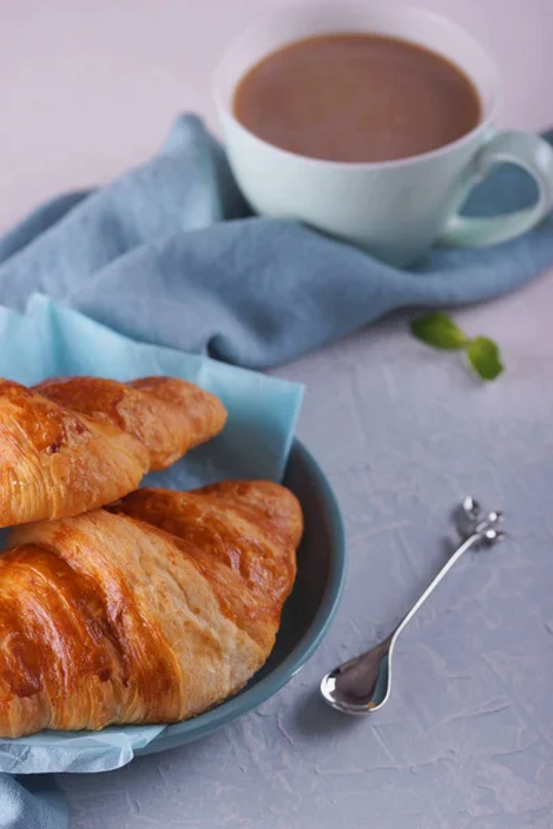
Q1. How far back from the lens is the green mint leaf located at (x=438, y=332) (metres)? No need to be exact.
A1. 0.89 metres

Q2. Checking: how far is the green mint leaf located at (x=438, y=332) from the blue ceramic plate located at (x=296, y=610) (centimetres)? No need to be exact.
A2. 22 centimetres

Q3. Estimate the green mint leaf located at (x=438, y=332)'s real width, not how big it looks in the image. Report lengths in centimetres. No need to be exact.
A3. 2 centimetres

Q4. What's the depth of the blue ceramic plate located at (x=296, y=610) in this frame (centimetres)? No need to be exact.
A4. 73 centimetres

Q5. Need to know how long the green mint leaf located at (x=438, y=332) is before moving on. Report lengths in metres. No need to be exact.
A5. 0.03 metres

